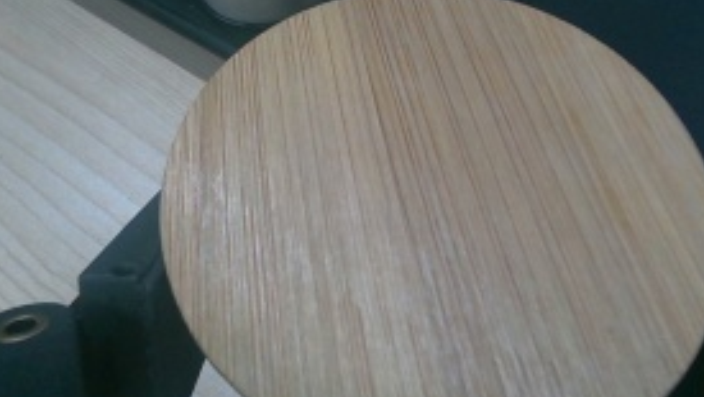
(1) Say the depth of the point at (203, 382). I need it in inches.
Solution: 5.7
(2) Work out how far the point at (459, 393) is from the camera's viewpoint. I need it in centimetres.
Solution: 5.7
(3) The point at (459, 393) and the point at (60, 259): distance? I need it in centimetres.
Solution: 14.4
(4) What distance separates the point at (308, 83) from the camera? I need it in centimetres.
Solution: 7.6
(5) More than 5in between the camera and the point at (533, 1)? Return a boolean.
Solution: true
